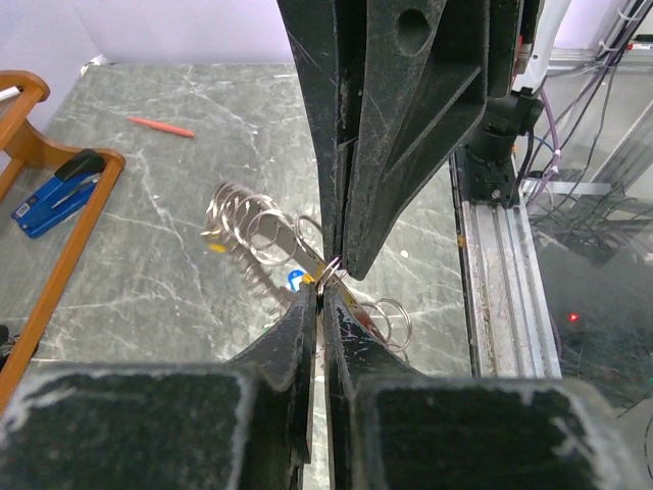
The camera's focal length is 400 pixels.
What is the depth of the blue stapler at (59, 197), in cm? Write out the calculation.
Actual size ≈ 15.1 cm
Endpoints: (24, 232), (101, 157)
Size in pixels = √((101 − 24)² + (232 − 157)²) = 107 px
Distance from the camera = focal length × actual size / size in pixels = 400 × 15.1 / 107 = 56.4 cm
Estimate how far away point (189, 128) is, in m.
0.697
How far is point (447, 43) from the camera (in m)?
0.122
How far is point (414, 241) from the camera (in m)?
0.549
